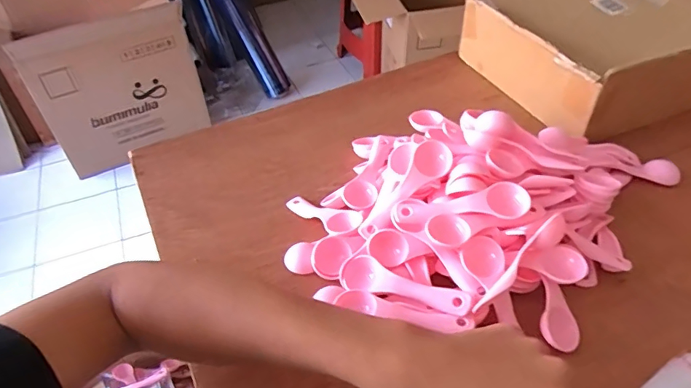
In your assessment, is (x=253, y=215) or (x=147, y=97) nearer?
(x=253, y=215)

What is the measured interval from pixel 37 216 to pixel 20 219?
0.076 metres

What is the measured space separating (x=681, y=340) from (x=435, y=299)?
208 millimetres

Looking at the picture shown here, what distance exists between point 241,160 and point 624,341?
450 mm

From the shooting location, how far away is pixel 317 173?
590 millimetres

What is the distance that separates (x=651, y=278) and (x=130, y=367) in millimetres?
984

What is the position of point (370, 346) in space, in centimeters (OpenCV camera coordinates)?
(1.6, 9.5, 29.9)

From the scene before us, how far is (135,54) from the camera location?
6.757 feet

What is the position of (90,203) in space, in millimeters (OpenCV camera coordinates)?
(-1248, 46, 2313)

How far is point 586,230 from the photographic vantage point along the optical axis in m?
0.478

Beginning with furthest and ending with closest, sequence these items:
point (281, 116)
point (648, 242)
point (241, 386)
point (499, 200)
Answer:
point (281, 116) → point (648, 242) → point (499, 200) → point (241, 386)

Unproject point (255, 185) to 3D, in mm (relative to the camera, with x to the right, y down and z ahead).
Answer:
(-110, -9, 580)

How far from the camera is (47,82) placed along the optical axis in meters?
1.993

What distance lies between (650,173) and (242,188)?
1.535 ft

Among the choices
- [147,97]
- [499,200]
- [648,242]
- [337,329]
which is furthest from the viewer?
[147,97]

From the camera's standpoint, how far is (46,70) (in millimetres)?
1946

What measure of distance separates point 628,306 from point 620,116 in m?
0.259

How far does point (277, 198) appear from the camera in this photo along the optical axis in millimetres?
558

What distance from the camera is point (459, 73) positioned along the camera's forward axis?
749 mm

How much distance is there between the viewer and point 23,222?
7.411 ft

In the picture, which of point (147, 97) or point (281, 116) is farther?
point (147, 97)

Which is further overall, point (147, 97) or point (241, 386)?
point (147, 97)

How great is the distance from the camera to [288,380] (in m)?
0.393
